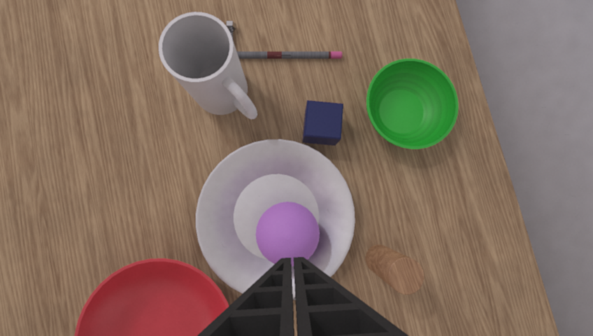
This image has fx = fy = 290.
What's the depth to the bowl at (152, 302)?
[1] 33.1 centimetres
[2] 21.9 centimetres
[1]
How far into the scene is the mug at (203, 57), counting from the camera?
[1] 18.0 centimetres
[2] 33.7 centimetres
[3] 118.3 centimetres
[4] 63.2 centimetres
[2]
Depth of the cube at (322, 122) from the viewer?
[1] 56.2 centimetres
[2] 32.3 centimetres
[2]
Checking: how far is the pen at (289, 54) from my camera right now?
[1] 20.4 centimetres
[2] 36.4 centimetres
[2]
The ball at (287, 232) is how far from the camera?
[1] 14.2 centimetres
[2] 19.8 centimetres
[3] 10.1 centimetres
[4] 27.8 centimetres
[4]
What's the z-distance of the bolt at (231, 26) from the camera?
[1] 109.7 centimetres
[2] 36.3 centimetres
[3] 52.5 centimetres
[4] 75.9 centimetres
[2]
